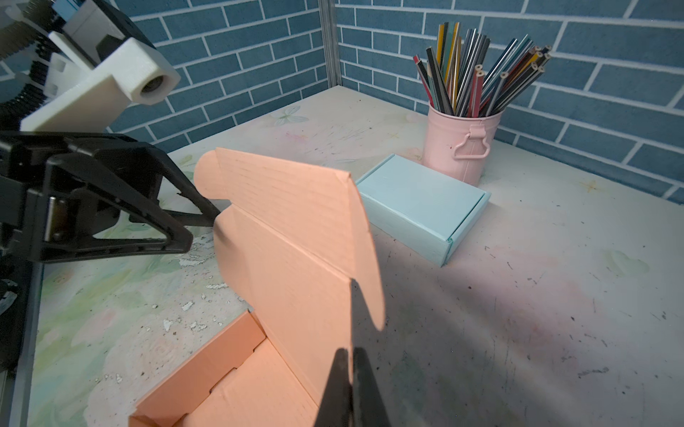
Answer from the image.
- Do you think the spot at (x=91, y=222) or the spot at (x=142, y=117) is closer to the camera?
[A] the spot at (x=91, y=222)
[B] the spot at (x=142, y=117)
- [A] the spot at (x=91, y=222)
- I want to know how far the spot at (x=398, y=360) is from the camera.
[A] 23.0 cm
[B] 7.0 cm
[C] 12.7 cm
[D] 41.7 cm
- [A] 23.0 cm
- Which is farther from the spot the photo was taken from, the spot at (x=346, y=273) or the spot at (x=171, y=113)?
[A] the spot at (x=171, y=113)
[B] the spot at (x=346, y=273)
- [A] the spot at (x=171, y=113)
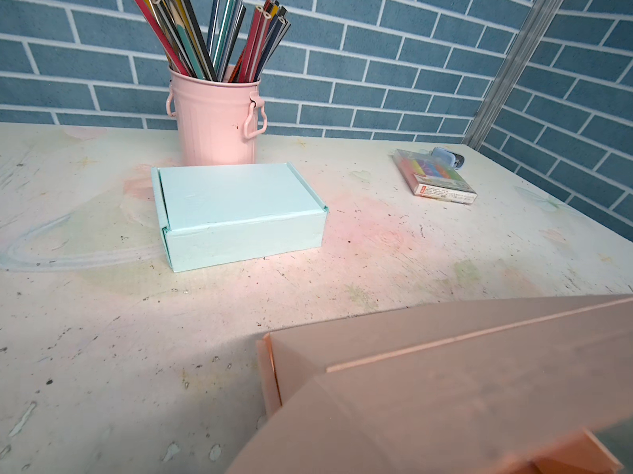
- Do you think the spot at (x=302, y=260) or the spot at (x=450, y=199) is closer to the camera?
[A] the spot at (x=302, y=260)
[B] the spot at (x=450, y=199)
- [A] the spot at (x=302, y=260)
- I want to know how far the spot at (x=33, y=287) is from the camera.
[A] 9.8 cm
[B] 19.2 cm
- [B] 19.2 cm
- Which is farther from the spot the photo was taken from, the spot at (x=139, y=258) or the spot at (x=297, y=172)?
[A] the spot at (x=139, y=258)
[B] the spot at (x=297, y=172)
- [B] the spot at (x=297, y=172)
